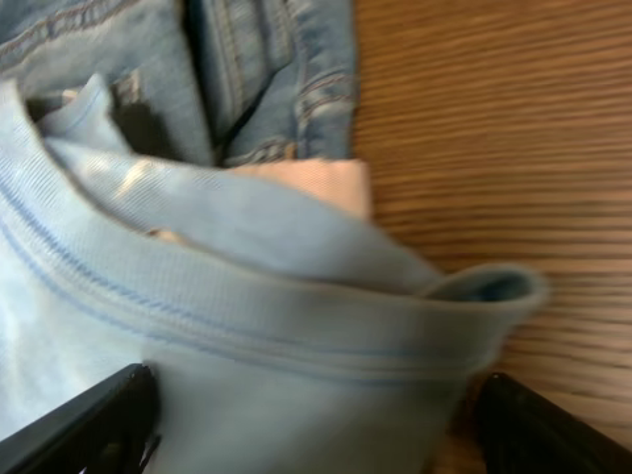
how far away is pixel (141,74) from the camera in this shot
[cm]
14.2 cm or so.
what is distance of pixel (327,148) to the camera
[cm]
It's about 14.3 cm away.
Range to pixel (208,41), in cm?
Approximately 14.8 cm.
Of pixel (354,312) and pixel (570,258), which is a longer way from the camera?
Pixel (570,258) lies farther out.
